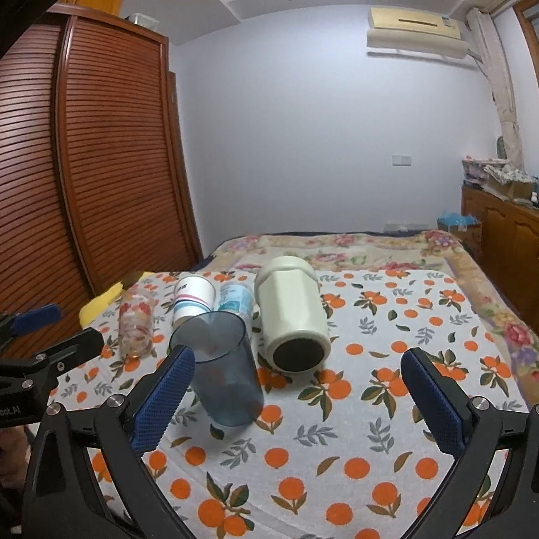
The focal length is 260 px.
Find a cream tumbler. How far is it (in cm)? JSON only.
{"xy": [296, 336], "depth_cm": 24.3}
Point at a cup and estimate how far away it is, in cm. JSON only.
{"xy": [227, 388], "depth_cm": 18.8}
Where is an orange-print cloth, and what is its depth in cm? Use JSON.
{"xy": [340, 457], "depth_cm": 17.8}
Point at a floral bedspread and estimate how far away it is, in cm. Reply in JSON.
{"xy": [434, 249], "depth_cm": 118.3}
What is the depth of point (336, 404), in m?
0.232
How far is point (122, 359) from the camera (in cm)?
30.0
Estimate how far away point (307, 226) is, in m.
2.341
